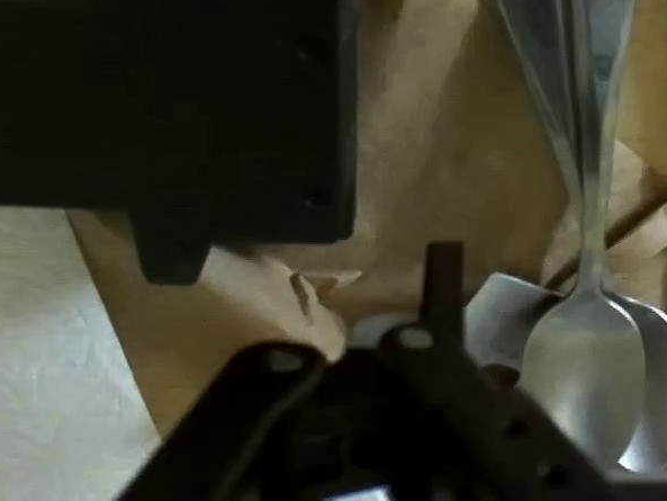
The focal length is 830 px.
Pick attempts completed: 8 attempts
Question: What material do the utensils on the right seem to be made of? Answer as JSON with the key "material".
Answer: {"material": "metal"}

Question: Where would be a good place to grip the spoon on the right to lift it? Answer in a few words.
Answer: By its narrow handle

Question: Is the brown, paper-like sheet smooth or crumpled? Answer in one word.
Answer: Crumpled

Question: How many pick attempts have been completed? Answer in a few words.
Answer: 8 attempts

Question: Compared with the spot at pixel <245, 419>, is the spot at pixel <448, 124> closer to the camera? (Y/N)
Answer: N

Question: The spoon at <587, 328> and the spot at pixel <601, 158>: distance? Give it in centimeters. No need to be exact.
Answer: 5 centimetres

